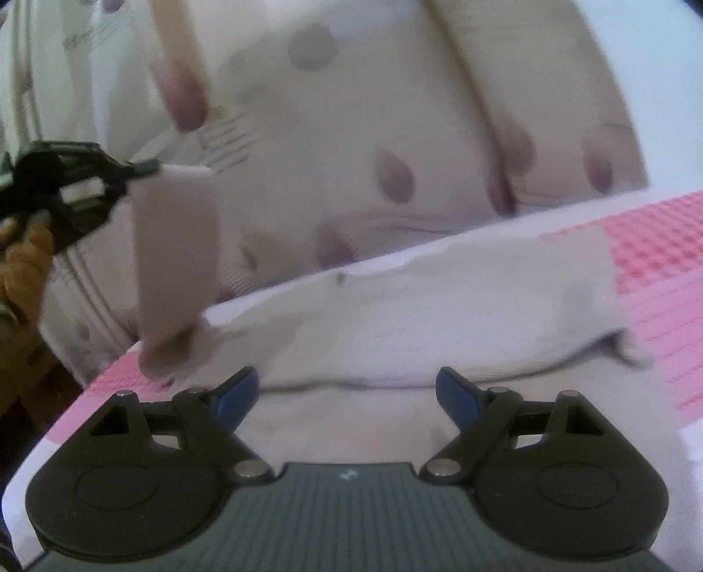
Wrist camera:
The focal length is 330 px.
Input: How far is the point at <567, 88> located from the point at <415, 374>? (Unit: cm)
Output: 42.9 centimeters
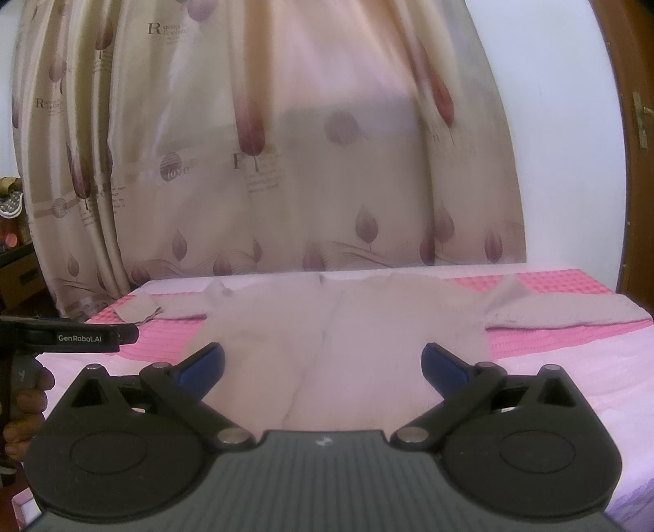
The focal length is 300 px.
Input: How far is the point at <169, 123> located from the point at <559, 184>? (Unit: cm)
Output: 100.3 centimeters
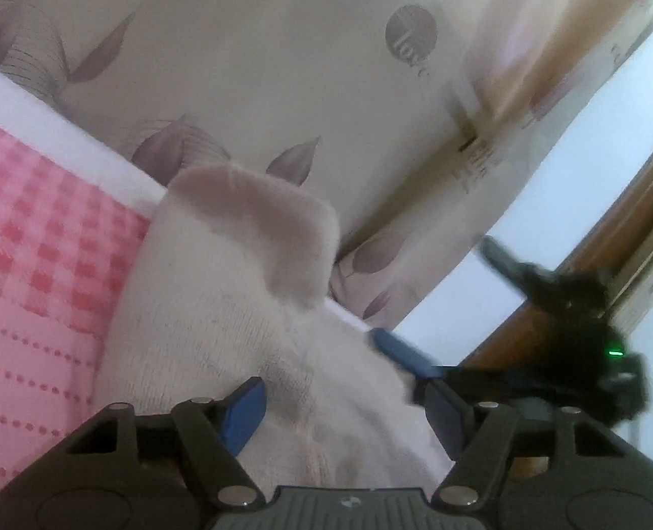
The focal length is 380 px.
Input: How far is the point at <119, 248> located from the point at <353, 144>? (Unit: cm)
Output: 33.0 centimeters
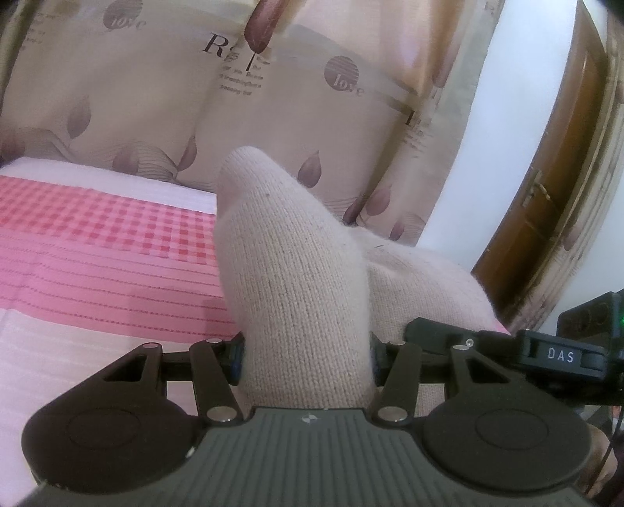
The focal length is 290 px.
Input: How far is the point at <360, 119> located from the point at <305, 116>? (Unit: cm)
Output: 12.4 centimeters
